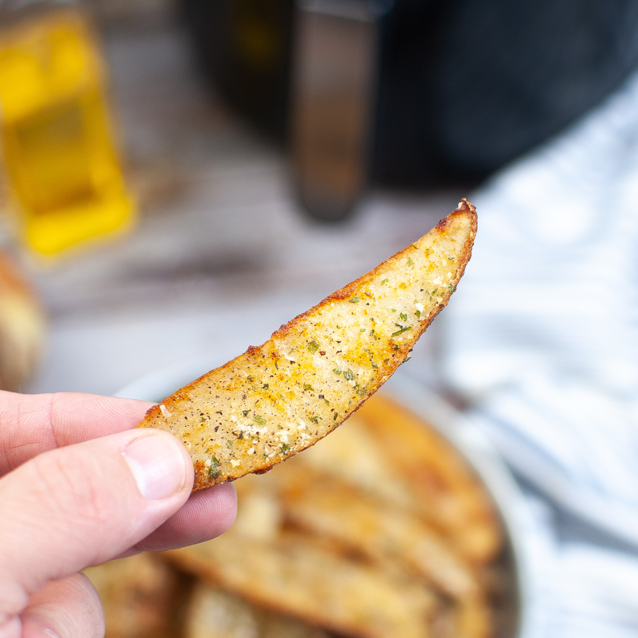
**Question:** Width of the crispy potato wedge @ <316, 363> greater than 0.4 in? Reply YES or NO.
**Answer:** YES

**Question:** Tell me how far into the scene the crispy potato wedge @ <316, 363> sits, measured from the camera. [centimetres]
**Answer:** Approximately 21.6 cm

